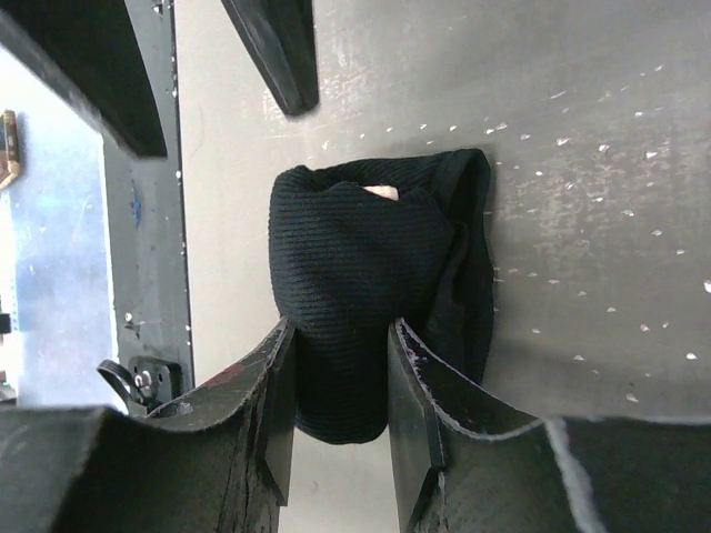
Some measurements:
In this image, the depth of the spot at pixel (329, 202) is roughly 12.2 centimeters.
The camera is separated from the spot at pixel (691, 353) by 11.3 centimeters.
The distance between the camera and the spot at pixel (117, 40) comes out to 11.4 centimeters.
